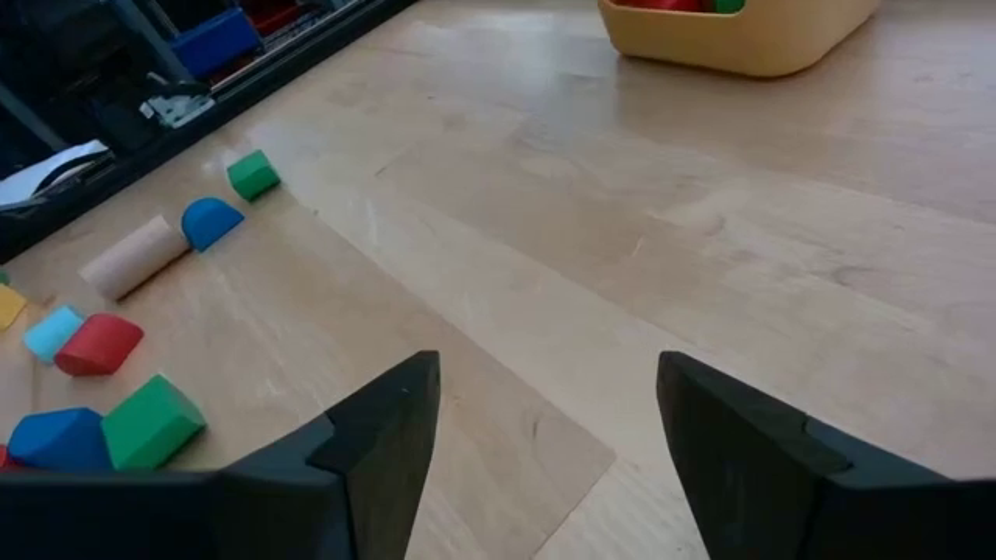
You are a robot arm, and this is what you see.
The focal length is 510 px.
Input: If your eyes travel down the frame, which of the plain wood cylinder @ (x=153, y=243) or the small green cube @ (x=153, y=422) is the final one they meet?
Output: the small green cube
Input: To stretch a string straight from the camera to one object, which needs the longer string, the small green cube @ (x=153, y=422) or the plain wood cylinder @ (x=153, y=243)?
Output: the plain wood cylinder
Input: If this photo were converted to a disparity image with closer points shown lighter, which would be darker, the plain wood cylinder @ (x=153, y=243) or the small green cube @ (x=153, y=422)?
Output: the plain wood cylinder
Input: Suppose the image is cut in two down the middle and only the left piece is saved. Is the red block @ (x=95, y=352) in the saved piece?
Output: yes
